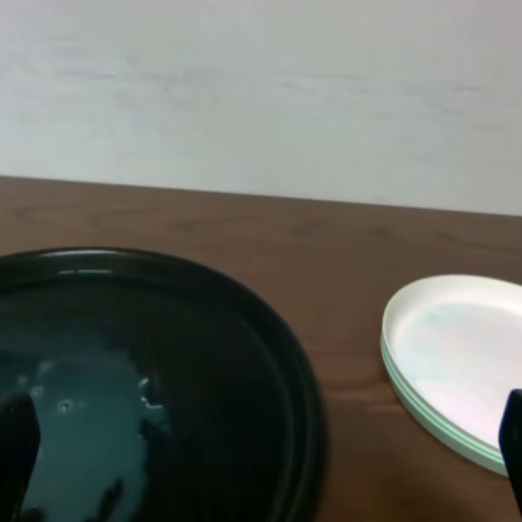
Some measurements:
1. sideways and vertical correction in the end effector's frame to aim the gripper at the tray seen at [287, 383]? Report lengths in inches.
right 0.7 and down 5.6
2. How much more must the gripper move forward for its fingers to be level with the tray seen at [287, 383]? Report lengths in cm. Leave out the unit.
18.9
